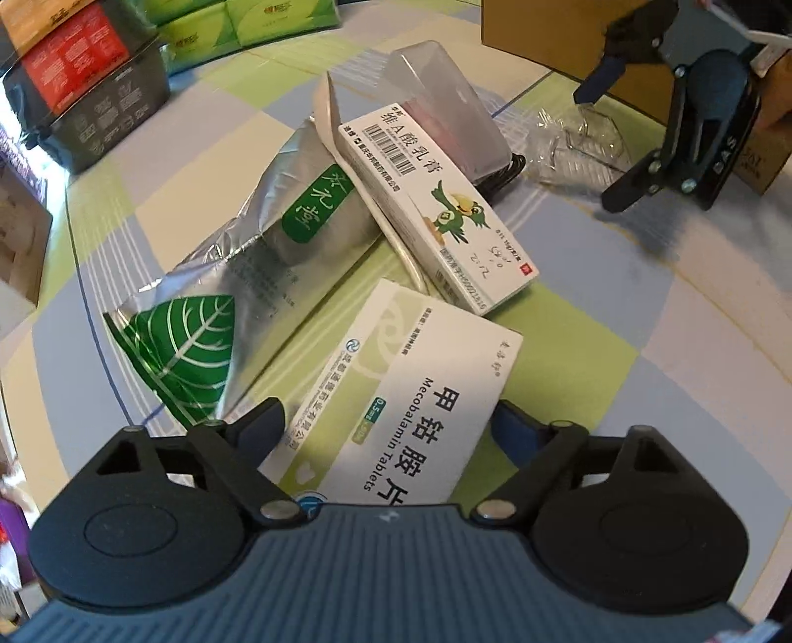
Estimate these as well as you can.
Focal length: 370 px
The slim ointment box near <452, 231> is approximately 4.4 centimeters in width.
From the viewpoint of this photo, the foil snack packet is 15.6 centimeters away.
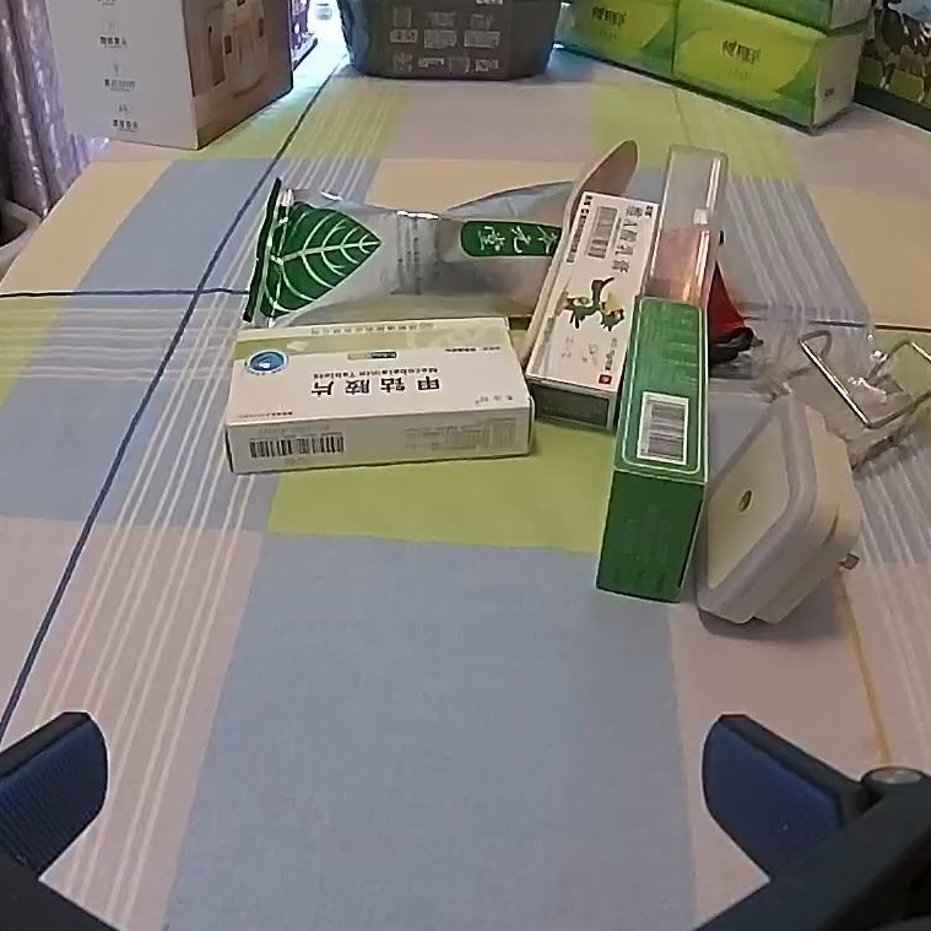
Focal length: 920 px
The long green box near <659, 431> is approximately 3.0 centimeters in width.
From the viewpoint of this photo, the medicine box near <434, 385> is 36.5 centimeters away.
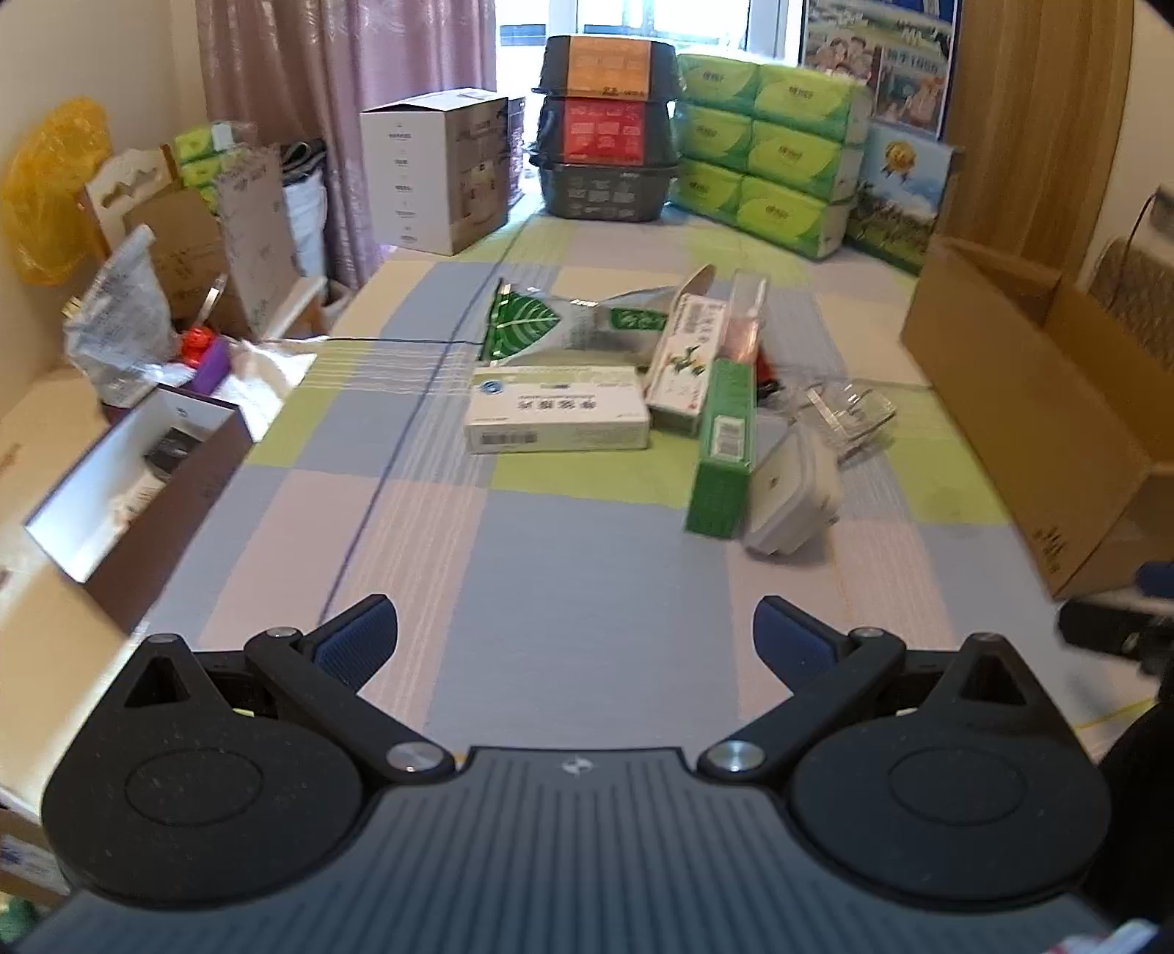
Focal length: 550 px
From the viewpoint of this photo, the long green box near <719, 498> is 29.7 centimeters away.
